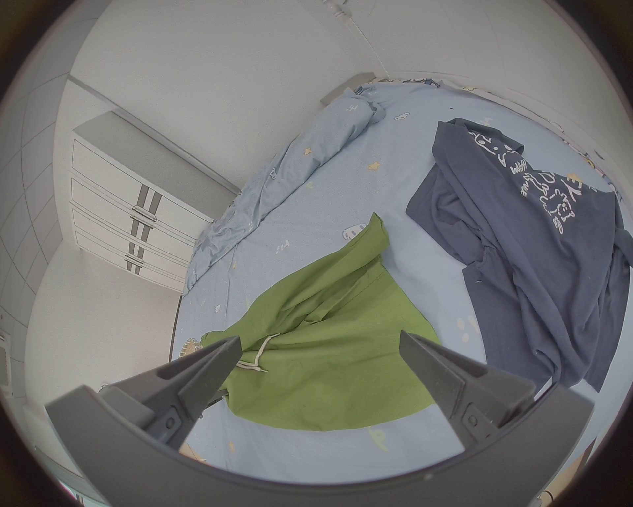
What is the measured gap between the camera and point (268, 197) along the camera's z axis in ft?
2.06

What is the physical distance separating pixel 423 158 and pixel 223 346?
1.450 ft

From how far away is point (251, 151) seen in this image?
1.34 metres

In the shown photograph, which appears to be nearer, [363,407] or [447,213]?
[363,407]

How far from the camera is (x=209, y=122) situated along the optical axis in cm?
105.9

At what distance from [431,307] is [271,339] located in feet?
0.92

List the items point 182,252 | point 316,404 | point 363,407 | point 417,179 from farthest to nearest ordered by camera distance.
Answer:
point 182,252
point 417,179
point 316,404
point 363,407

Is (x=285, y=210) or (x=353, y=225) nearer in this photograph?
(x=353, y=225)

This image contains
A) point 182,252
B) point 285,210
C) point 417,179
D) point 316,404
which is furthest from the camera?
point 182,252

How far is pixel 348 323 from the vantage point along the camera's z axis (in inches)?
9.00

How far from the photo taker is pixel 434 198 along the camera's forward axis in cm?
24.5

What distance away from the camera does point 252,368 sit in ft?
1.03

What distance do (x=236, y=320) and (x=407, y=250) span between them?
50.2 centimetres

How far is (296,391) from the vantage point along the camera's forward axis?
0.823 feet

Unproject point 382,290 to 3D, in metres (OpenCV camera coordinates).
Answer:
(0.097, 0.053, 0.233)

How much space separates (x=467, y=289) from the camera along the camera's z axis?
176mm

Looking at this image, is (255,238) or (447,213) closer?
(447,213)

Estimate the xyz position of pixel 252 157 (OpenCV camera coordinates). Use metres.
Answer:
(-0.578, -0.884, 1.395)

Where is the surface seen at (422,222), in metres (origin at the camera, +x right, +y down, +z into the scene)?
(0.180, -0.053, 0.256)

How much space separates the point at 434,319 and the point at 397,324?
0.06 meters

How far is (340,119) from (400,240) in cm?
50.3

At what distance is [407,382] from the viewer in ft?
0.56

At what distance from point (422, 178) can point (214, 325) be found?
0.79m
